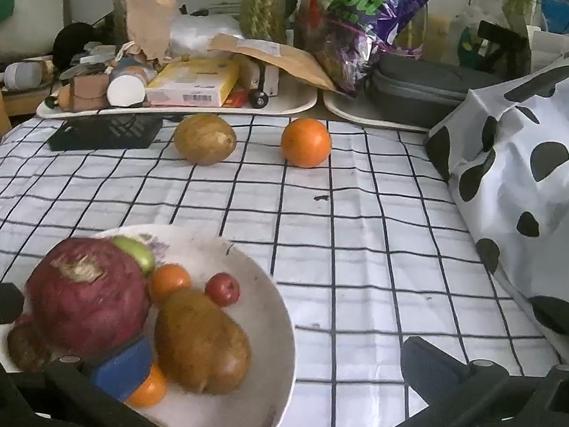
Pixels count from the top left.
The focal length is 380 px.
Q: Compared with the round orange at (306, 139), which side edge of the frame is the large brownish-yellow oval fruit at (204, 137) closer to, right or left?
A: left
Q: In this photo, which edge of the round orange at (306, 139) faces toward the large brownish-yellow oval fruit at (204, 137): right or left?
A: left
